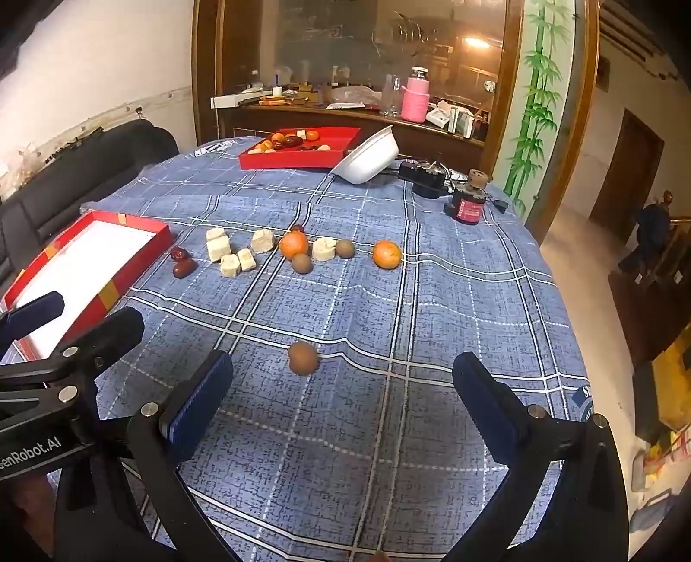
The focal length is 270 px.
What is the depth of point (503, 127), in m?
0.567
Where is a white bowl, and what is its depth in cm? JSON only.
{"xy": [378, 151], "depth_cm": 39.7}
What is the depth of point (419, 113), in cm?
67.2
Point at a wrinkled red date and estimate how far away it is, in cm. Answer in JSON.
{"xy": [183, 268], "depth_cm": 26.3}
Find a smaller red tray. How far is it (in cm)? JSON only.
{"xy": [339, 137], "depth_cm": 64.0}
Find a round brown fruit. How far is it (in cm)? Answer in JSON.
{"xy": [303, 359], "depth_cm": 19.3}
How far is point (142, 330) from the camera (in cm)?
10.0
